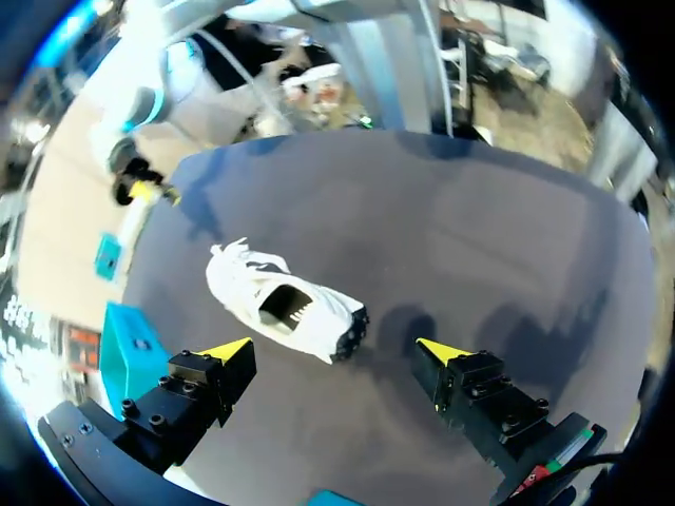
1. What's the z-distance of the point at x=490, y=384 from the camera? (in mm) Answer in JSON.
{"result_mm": 55}
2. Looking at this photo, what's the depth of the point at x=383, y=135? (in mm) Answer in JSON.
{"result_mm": 386}
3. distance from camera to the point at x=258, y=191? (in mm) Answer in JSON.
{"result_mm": 456}
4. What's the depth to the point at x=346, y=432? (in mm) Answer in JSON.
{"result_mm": 236}
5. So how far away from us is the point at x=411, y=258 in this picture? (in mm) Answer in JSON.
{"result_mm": 293}
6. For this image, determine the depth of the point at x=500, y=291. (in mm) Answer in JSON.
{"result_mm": 232}
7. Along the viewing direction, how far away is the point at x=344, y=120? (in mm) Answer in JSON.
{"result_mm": 1636}
